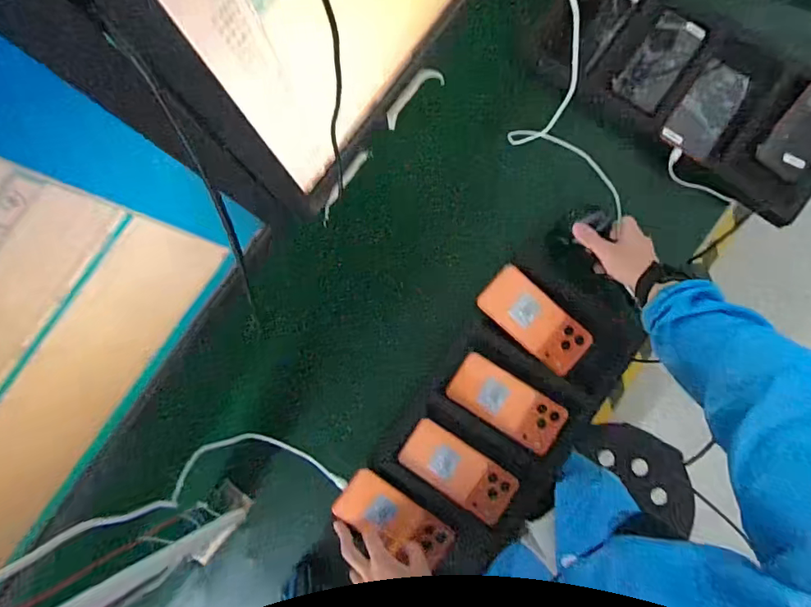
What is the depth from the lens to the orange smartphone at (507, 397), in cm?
73.9
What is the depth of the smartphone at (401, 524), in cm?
70.3
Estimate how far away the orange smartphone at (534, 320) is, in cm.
73.2
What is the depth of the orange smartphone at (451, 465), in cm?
72.7
